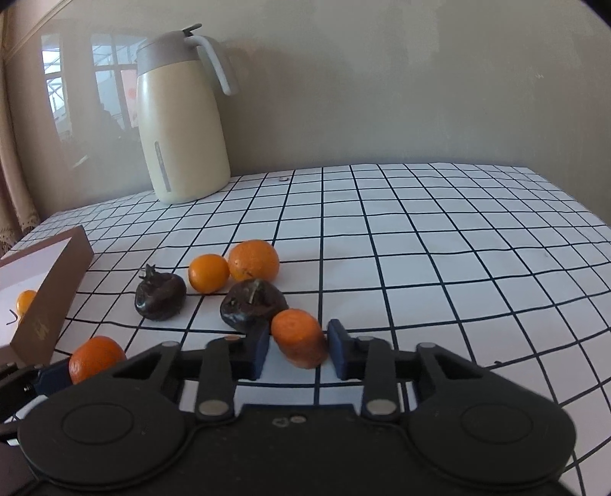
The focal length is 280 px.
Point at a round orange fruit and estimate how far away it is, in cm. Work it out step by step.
Position in the image: (253, 259)
Opposite edges: (228, 260), (279, 260)
Apparent size = 279 - 228 = 51 px
Real size: about 3.9 cm
Depth = focal length * real size / apparent size = 280 * 3.9 / 51 = 21.4 cm
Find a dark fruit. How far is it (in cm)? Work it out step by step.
Position in the image: (253, 302)
Opposite edges: (226, 323), (274, 286)
Apparent size = sqrt((274 - 226)^2 + (323 - 286)^2) = 61 px
Real size: about 4.0 cm
Depth = focal length * real size / apparent size = 280 * 4.0 / 61 = 18.4 cm
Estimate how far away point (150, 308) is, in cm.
19.0
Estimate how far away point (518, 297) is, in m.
0.170
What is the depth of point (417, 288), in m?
0.199
